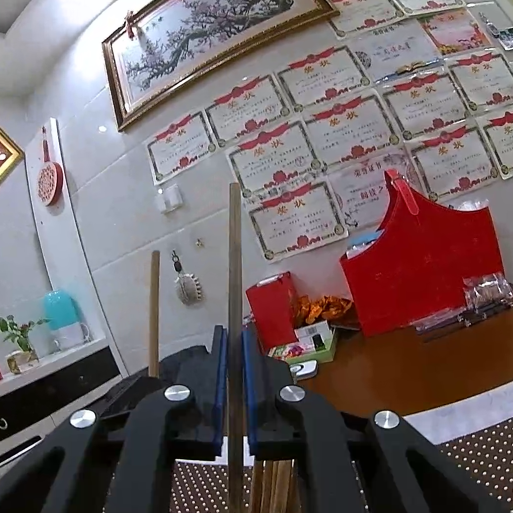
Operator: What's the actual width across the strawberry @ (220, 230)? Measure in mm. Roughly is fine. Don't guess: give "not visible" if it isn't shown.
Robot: not visible
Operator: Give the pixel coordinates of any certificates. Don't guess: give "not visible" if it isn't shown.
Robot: (298, 221)
